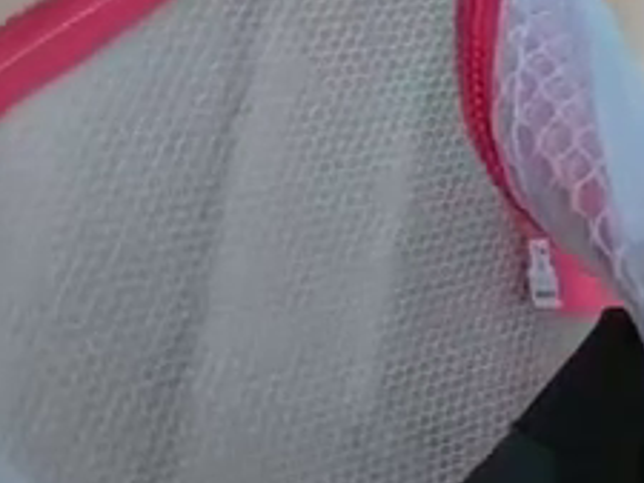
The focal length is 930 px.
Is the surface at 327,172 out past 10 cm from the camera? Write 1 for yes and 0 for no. 1
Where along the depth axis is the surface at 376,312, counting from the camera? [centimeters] 27 cm
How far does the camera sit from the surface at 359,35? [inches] 11 in
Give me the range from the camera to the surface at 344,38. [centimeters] 27 cm
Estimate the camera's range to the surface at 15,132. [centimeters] 25 cm
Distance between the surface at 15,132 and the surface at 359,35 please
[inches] 4 in
